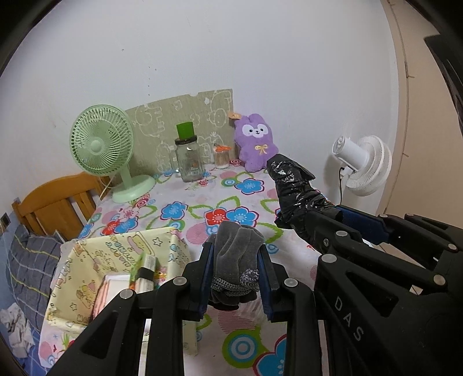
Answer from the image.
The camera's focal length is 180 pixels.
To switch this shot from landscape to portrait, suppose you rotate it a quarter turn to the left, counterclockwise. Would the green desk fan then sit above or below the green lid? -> below
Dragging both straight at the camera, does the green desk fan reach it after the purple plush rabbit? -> no
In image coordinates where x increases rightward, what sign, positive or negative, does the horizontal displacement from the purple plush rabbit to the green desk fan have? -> negative
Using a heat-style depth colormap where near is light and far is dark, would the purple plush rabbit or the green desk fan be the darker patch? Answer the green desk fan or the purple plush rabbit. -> the purple plush rabbit
